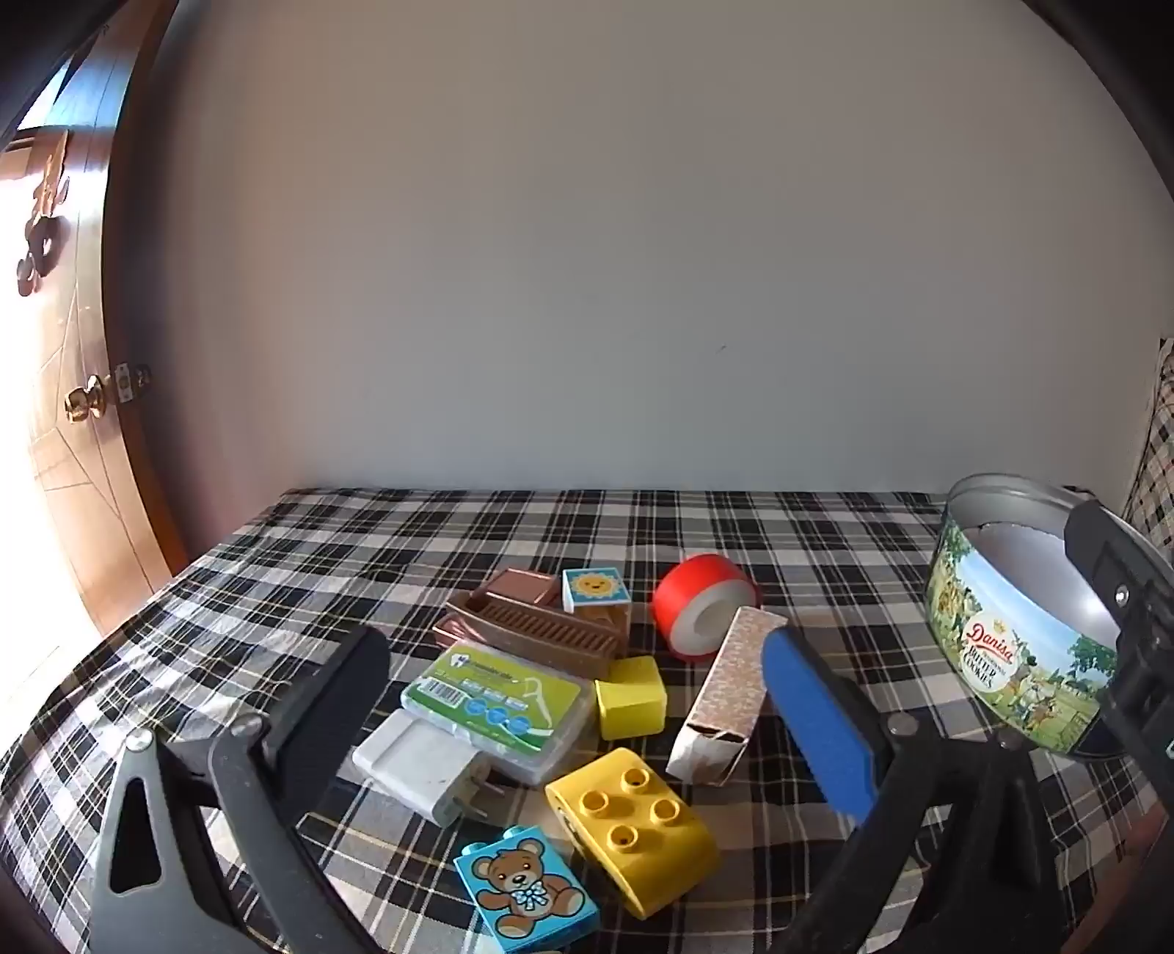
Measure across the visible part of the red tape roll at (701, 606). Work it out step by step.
Actual span ~ 5.1 cm
Edges: (666, 642), (734, 563)
Apparent span = sqrt((734 - 666)**2 + (642 - 563)**2) = 104 px
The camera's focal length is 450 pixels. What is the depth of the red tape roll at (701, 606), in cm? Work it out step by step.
Depth = focal length * actual span / apparent span = 450 * 5.1 / 104 = 22.1 cm
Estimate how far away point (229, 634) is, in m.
0.243
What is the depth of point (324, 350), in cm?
42.4
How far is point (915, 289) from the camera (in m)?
0.298
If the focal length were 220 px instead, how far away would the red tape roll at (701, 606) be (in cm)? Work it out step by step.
Depth = focal length * actual span / apparent span = 220 * 5.1 / 104 = 10.8 cm
